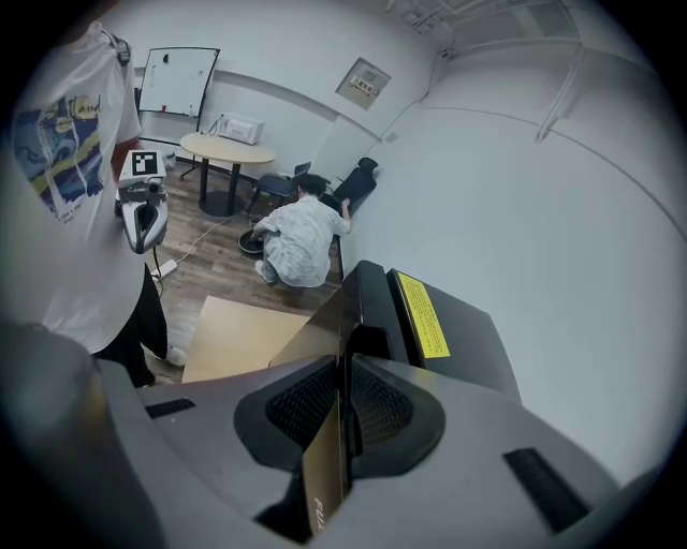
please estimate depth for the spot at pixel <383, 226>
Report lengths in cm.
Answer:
149
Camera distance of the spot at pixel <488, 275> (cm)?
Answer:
63
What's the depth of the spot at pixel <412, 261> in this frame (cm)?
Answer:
110
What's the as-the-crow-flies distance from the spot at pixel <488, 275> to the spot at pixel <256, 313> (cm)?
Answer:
101
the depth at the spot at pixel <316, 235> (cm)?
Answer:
110
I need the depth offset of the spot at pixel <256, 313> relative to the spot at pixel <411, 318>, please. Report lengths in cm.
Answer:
39
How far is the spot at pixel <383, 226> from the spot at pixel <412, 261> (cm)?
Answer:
55
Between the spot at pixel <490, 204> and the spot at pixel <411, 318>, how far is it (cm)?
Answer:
100
